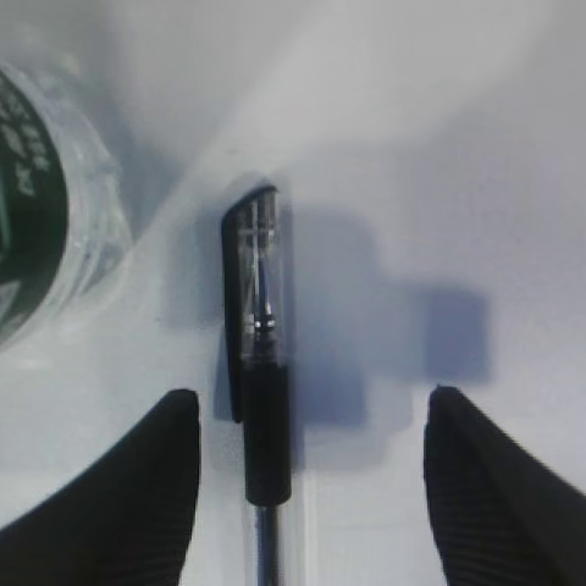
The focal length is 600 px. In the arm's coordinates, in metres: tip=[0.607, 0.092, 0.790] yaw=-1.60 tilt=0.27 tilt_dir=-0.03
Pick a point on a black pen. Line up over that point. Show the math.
Black pen: at (250, 225)
Spot straight below the gripper: (312, 412)
Offset right in the picture ≈ -0.013 m
Offset up in the picture ≈ 0.041 m
Picture right, in the arm's axes = (cos(yaw), sin(yaw)) = (cos(-1.60), sin(-1.60)) = (-0.029, -1.000)
Picture up, in the arm's axes = (-sin(yaw), cos(yaw)) = (1.000, -0.029)
Move = offset right × picture right + offset up × picture up = -0.013 × (-0.029, -1.000) + 0.041 × (1.000, -0.029) = (0.041, 0.012) m
New position = tip + move = (0.607, 0.092) + (0.041, 0.012) = (0.648, 0.104) m
Distance to move = √(0.041² + 0.012²) = 0.043 m
Lined up to begin with (within 0.02 m)? 0.043 ≥ 0.02, so no
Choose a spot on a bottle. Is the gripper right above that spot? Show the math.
Bottle: at (21, 226)
Spot straight below the gripper: (312, 412)
Offset right in the picture ≈ -0.036 m
Offset up in the picture ≈ 0.042 m
Picture right, in the arm's axes = (cos(yaw), sin(yaw)) = (cos(-1.60), sin(-1.60)) = (-0.029, -1.000)
Picture up, in the arm's axes = (-sin(yaw), cos(yaw)) = (1.000, -0.029)
Move = offset right × picture right + offset up × picture up = -0.036 × (-0.029, -1.000) + 0.042 × (1.000, -0.029) = (0.043, 0.035) m
New position = tip + move = (0.607, 0.092) + (0.043, 0.035) = (0.650, 0.127) m
Distance to move = √(0.043² + 0.035²) = 0.055 m
Lined up (within 0.02 m)? 0.055 ≥ 0.02, so no
